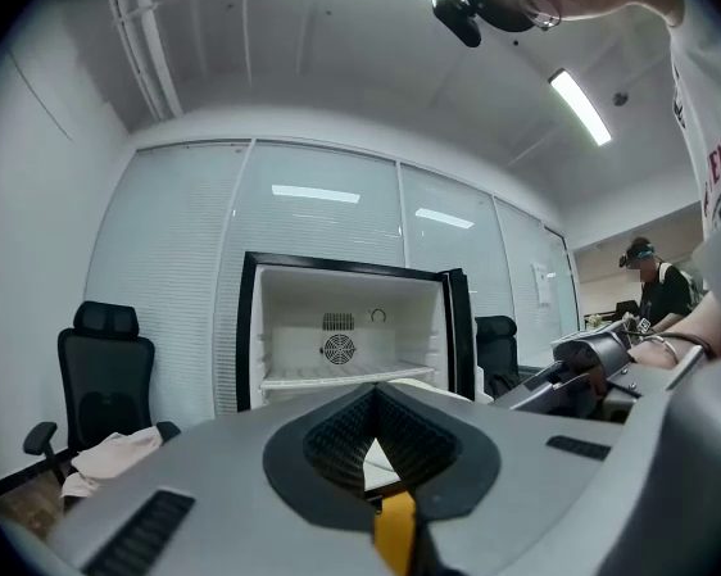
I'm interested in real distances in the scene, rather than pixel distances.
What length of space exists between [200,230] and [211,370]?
0.737 meters

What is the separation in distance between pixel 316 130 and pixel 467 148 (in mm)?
1643

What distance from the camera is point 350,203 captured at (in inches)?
45.65

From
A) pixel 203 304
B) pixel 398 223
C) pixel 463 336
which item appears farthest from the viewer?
pixel 398 223

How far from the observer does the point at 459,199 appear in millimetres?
1458

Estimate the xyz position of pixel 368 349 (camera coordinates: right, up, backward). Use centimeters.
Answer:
(2.2, -17.2, -52.3)

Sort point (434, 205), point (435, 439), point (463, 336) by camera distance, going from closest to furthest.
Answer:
point (435, 439)
point (463, 336)
point (434, 205)

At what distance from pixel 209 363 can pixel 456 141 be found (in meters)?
2.778

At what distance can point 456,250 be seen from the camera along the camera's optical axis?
131.0cm

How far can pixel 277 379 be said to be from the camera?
32.5 cm

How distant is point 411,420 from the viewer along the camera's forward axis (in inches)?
2.88

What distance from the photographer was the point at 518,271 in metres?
1.512

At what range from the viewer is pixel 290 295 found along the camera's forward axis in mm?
426

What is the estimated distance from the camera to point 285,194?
1060 millimetres

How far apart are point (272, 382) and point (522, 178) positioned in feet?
11.107

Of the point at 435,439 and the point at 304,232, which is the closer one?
the point at 435,439

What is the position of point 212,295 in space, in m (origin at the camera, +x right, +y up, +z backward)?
(-0.744, -0.037, -0.851)

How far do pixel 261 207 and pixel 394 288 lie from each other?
3.243 feet

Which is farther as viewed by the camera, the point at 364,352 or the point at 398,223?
the point at 398,223

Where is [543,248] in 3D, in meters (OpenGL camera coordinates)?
(2.241, 0.503, -1.792)

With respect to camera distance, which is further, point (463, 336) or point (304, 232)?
point (304, 232)

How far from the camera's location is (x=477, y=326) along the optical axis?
1048 millimetres

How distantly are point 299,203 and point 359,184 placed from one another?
1.408 ft
